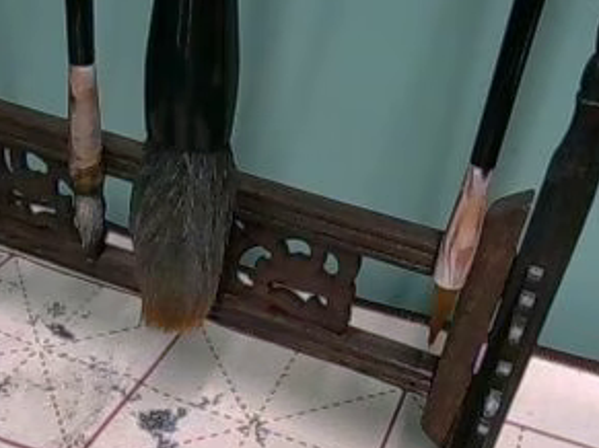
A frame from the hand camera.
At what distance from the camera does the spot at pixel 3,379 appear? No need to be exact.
313 mm.

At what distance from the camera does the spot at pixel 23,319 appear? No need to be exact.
344 mm.

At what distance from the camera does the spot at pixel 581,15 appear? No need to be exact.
308 mm.

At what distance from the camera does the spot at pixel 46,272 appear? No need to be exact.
373 mm.

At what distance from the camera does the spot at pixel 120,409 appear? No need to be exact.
306 mm.

